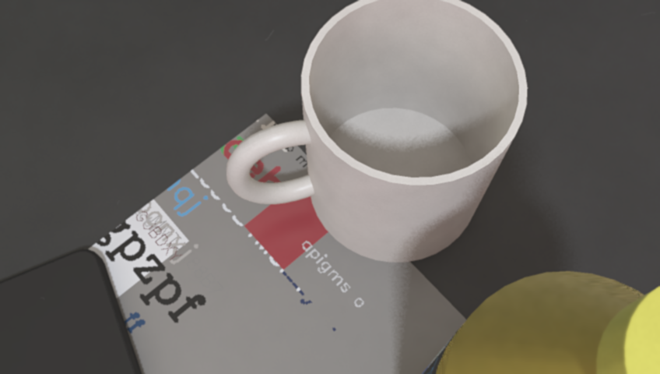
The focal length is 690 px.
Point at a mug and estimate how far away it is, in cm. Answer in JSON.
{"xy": [398, 121], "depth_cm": 36.6}
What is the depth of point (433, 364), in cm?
21.8
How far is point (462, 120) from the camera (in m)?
0.345
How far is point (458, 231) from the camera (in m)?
0.330
